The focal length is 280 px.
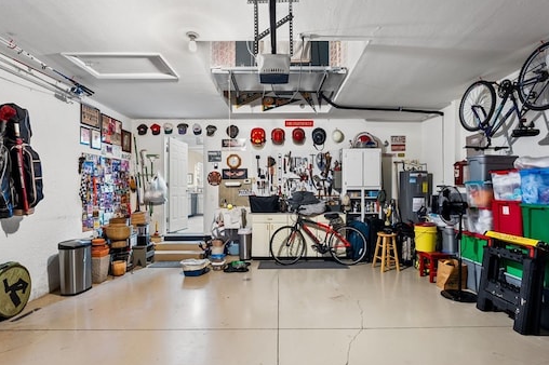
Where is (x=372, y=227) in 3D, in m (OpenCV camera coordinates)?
(1.72, 0.79, 4.90)

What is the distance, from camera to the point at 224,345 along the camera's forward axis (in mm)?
2296

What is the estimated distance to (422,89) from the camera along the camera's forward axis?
3948mm

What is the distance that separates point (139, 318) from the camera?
112 inches

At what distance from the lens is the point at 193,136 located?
18.8 ft

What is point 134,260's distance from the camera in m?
4.69

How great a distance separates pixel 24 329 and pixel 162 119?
13.3 ft

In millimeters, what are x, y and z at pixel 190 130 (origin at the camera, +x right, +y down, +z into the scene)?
(-1682, -1053, 5735)

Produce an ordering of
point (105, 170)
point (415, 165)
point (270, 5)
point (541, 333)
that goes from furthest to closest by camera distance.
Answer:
point (415, 165) > point (105, 170) > point (541, 333) > point (270, 5)

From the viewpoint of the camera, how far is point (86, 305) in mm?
3196

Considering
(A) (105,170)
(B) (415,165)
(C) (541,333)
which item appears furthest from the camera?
(B) (415,165)

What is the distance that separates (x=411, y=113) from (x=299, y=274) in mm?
3472

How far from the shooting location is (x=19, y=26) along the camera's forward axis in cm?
248

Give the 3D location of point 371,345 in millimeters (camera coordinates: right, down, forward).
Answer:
(786, 1319, 2254)

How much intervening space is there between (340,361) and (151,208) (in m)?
4.73

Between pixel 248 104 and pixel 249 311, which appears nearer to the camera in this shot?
pixel 249 311

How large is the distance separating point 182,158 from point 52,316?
152 inches

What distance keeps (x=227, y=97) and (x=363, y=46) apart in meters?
2.65

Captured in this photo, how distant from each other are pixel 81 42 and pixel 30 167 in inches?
57.2

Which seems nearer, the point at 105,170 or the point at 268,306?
the point at 268,306

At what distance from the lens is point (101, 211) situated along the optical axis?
14.9 feet

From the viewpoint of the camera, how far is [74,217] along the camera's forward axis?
3.98 meters
